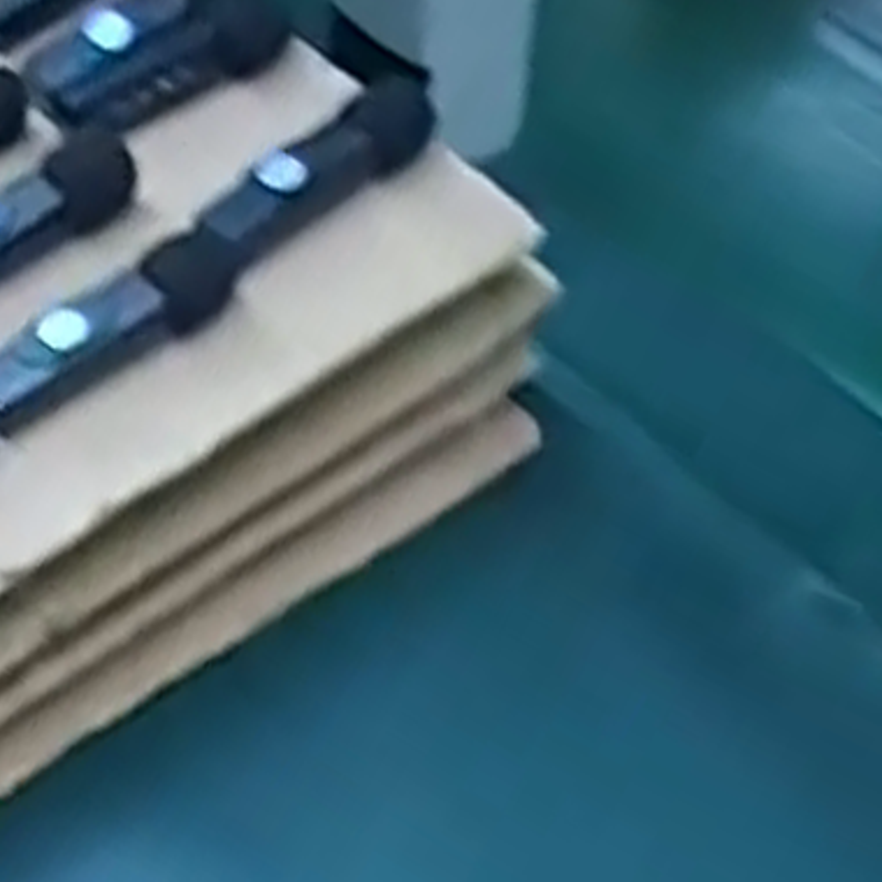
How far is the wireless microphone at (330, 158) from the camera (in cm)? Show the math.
Opposite edges: (217, 237), (428, 97)
Real span across the line of sight ≈ 5.7 cm
Apparent span = √((428 - 217)² + (237 - 97)²) = 253 px
Focal length ≈ 1850 px
Distance = focal length · real span / apparent span = 1850 · 5.7 / 253 = 41.7 cm
